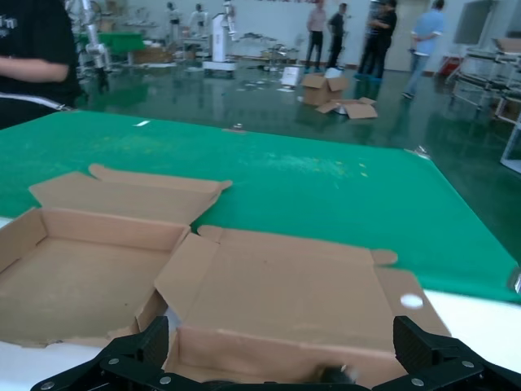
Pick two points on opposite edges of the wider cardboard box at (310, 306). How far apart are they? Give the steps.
True size ≈ 29.9 cm
Endpoints: (167, 301), (435, 312)
Apparent size = √((435 - 167)² + (312 - 301)²) = 268 px
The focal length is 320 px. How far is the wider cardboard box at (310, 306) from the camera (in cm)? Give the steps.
Depth = focal length · true size / apparent size = 320 · 29.9 / 268 = 35.7 cm
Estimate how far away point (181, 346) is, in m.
0.325
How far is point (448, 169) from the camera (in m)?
2.570
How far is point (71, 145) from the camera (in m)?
0.816
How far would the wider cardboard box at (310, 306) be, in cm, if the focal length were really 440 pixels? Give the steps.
Depth = focal length · true size / apparent size = 440 · 29.9 / 268 = 49.1 cm
